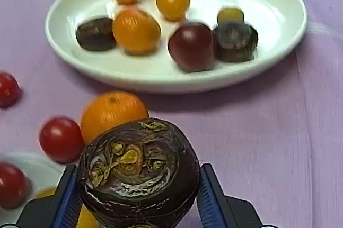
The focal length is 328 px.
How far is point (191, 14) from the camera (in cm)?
34.1
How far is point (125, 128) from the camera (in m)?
0.12
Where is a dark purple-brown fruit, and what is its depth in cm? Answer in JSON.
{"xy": [139, 180], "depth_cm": 10.3}
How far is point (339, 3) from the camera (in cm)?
31.8
